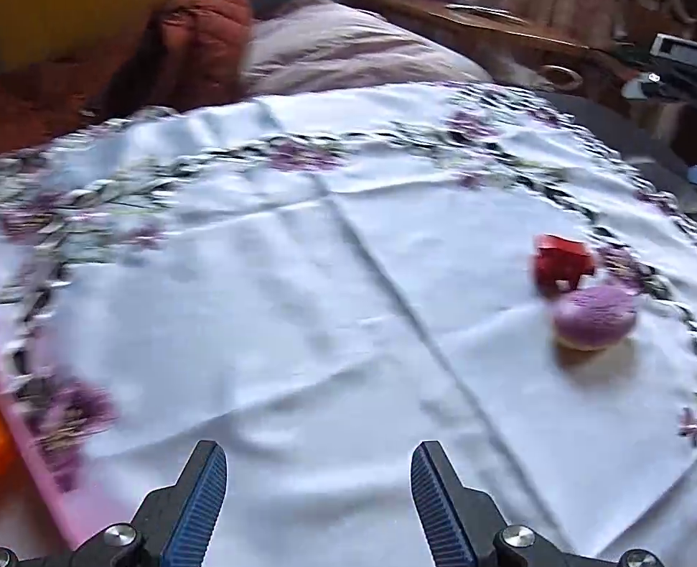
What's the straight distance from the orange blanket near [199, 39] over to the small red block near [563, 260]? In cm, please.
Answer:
58.7 centimetres.
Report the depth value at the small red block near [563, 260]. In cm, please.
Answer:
27.0 centimetres.
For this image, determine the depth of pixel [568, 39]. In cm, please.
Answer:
108.3 centimetres.
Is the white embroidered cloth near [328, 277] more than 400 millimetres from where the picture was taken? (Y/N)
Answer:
N.
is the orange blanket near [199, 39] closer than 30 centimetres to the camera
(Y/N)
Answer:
N.
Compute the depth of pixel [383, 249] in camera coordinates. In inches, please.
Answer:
11.4 inches.
